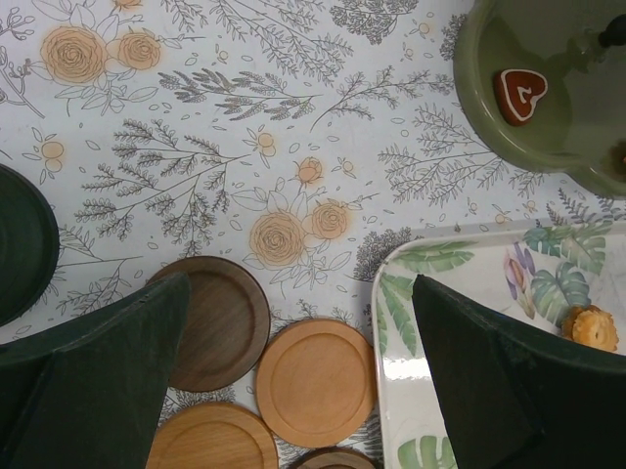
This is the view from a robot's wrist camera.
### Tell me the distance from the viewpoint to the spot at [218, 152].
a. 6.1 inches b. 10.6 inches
b

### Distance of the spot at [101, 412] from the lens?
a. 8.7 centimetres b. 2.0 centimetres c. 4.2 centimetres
a

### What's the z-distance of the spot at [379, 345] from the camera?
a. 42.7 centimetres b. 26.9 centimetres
b

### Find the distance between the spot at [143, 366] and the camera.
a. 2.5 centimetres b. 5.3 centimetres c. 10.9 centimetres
c

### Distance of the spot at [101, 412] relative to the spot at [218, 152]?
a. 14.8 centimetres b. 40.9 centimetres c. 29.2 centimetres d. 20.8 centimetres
d

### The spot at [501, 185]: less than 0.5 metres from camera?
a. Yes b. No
a

